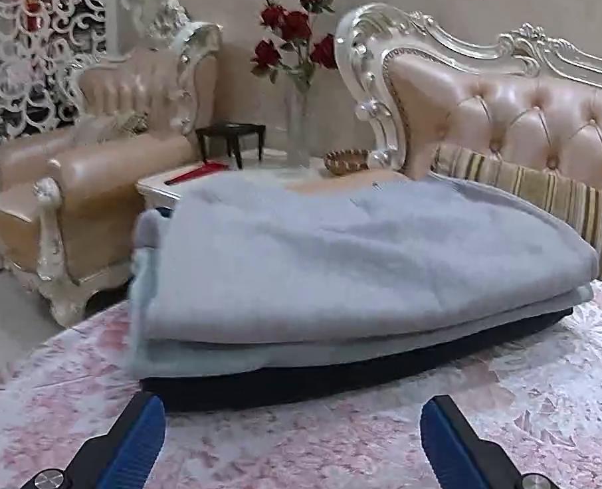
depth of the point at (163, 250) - 25.2 cm
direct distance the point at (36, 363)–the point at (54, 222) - 103.6 cm
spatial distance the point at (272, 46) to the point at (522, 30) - 71.9 cm
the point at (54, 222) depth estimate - 110.7 cm
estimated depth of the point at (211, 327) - 20.3 cm
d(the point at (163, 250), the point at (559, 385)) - 29.9 cm
